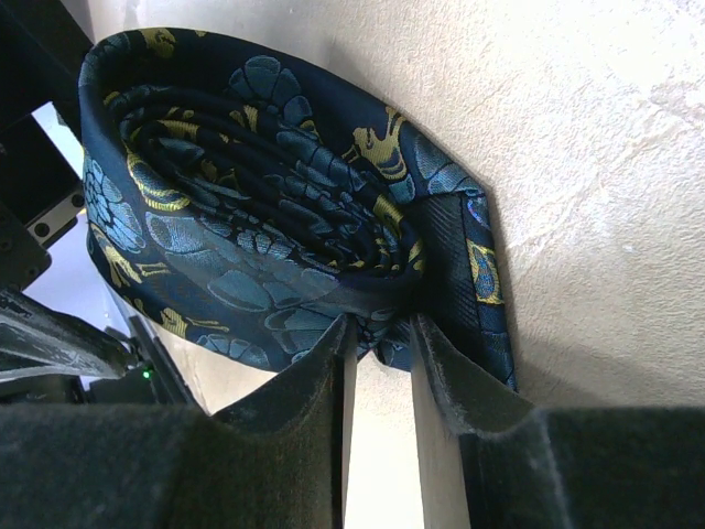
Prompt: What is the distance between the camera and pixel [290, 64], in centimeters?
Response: About 14.6 centimeters

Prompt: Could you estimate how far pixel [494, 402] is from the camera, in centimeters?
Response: About 7.7 centimeters

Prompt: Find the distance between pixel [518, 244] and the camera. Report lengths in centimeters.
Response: About 11.5 centimeters

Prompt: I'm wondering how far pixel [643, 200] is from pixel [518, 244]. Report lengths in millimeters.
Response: About 32 millimeters

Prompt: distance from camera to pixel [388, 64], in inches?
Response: About 5.4 inches

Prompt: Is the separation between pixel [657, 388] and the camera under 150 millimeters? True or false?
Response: True

